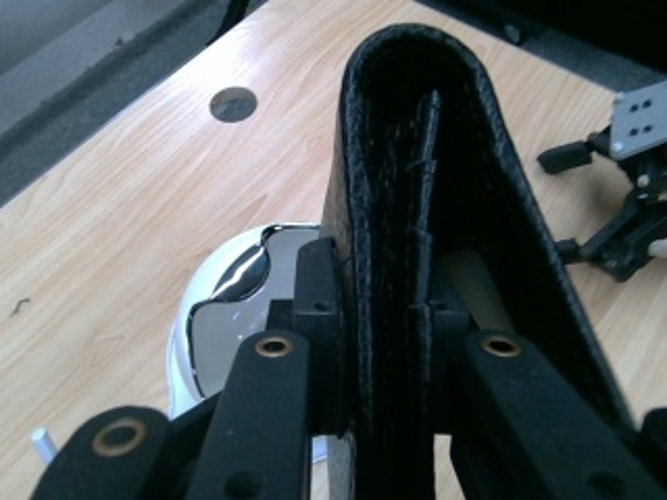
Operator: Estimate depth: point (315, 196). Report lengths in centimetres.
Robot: 41.0 centimeters
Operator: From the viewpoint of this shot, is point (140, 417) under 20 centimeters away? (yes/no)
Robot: Yes
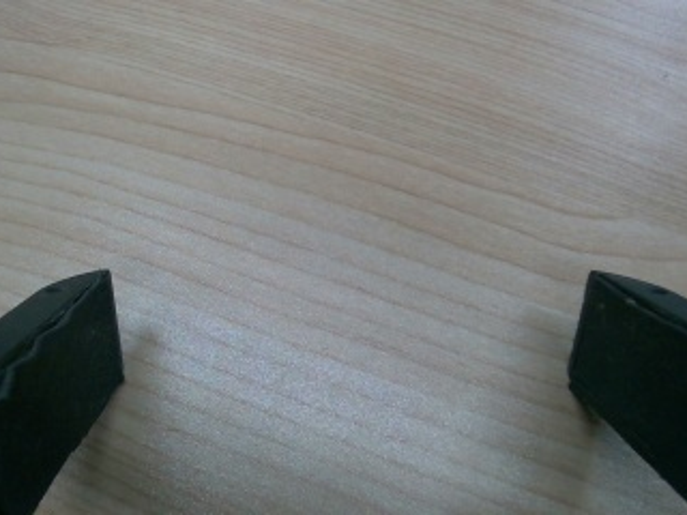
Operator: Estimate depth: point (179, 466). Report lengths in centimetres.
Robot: 8.4 centimeters
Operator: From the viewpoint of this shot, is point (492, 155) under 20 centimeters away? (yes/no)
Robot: Yes
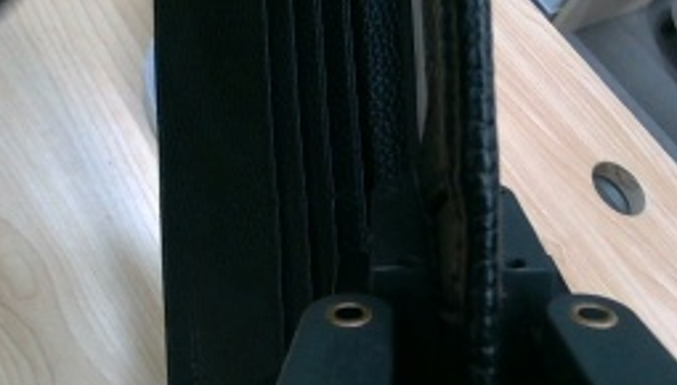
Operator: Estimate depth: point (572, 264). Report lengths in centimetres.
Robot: 37.1 centimeters
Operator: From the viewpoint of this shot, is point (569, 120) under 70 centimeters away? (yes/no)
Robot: Yes
